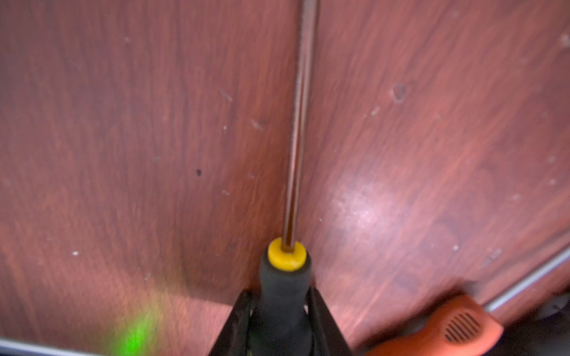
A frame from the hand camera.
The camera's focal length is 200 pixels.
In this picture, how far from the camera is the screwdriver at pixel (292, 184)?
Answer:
Approx. 0.065m.
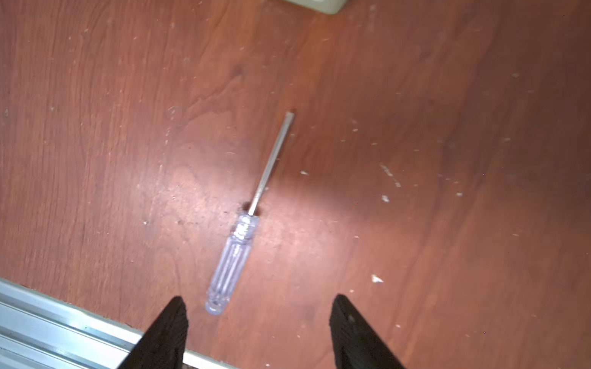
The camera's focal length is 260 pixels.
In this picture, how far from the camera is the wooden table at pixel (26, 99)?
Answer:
Approx. 0.158m.
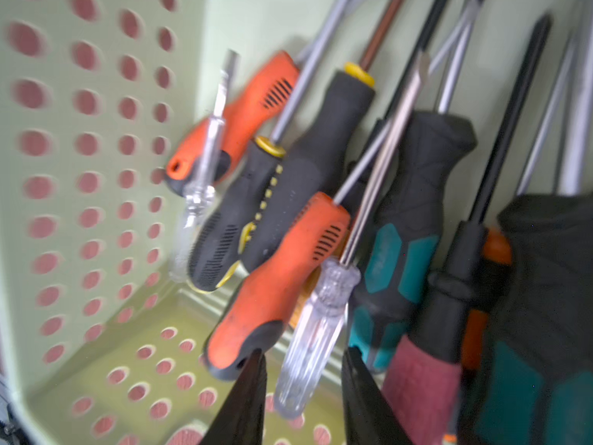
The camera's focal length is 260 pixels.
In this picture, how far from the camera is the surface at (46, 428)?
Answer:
Approx. 0.116m.
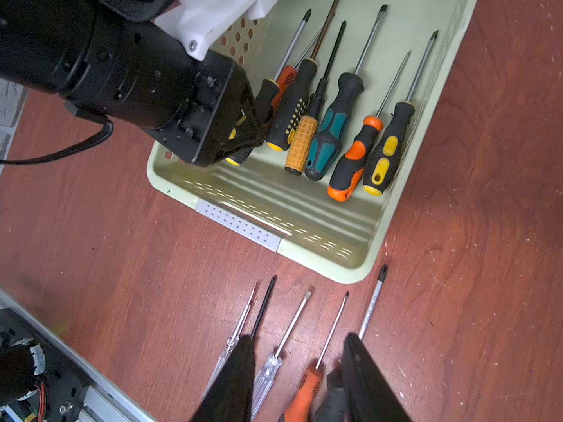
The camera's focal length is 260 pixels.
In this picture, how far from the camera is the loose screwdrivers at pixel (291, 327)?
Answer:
Approx. 0.267m.
